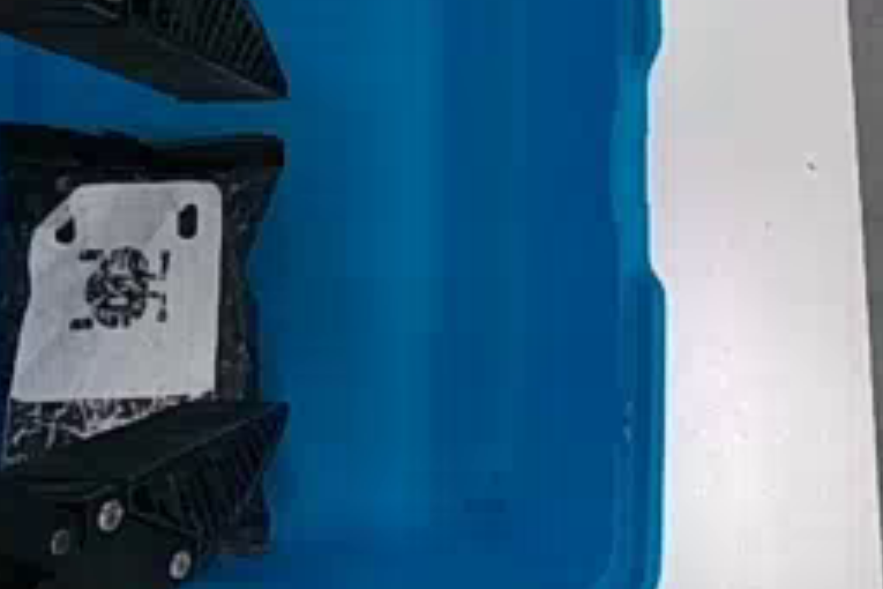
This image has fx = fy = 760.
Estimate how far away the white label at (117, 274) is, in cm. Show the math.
Real size ~ 6.4 cm
Edges: (117, 185), (117, 396)
Size in the image = 396 - 185 = 211 px
Depth = focal length * real size / size in the image = 760 * 6.4 / 211 = 23.1 cm
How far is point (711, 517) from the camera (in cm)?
34.7
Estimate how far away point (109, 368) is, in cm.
22.0
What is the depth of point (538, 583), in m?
0.251
